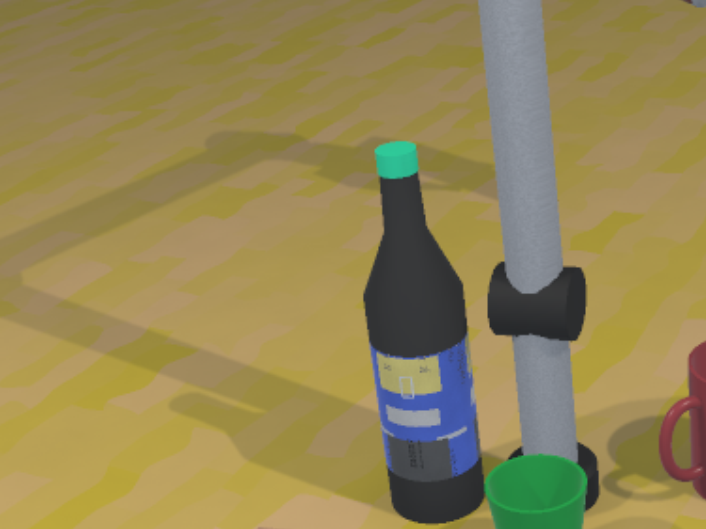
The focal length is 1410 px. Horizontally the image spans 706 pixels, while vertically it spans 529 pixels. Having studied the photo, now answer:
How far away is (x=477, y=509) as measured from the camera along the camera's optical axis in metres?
1.115

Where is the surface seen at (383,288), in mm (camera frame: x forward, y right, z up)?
(1035, 22, -18)

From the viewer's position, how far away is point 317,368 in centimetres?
135.9

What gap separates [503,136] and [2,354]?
710 millimetres

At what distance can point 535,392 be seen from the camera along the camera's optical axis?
105.2 cm

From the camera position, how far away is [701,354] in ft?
3.568

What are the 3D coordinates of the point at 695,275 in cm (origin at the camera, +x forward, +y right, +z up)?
(142.9, 35.2, -1.2)

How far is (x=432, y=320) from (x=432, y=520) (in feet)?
0.574

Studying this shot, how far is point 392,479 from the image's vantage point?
1.112 m

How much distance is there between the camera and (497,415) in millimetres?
1237

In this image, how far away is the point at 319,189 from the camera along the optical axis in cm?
178.1

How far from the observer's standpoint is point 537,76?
94.6 centimetres
